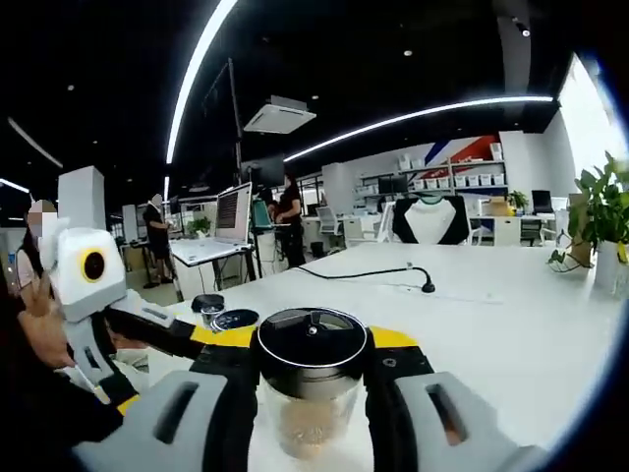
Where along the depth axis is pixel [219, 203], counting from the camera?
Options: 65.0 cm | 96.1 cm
96.1 cm
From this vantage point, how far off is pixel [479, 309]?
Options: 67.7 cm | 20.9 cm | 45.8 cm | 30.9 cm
30.9 cm
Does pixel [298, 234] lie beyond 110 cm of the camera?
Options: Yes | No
Yes
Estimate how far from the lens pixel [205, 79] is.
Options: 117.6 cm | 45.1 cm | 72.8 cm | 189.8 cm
189.8 cm
